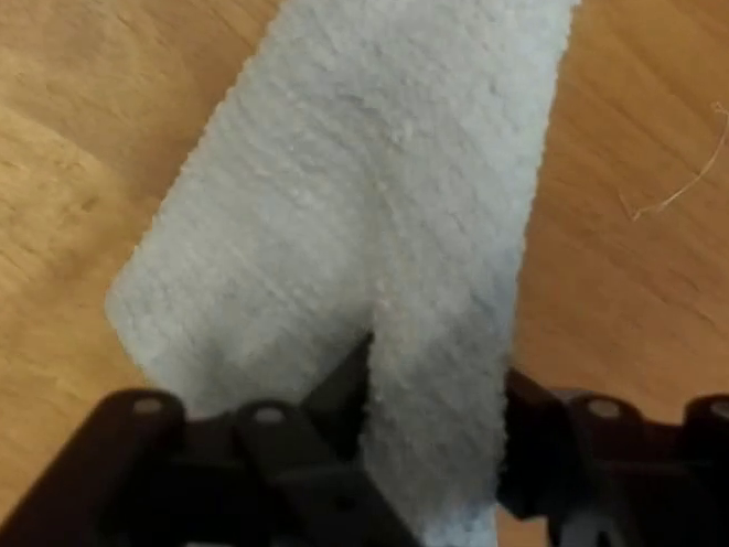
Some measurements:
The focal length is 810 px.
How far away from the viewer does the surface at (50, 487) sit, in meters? 0.100 m
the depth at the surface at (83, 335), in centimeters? 27.4 cm
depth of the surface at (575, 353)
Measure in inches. 12.4 in
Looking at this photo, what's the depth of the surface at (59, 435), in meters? 0.280 m
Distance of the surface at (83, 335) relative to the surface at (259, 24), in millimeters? 123 mm
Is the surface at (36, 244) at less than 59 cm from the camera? yes
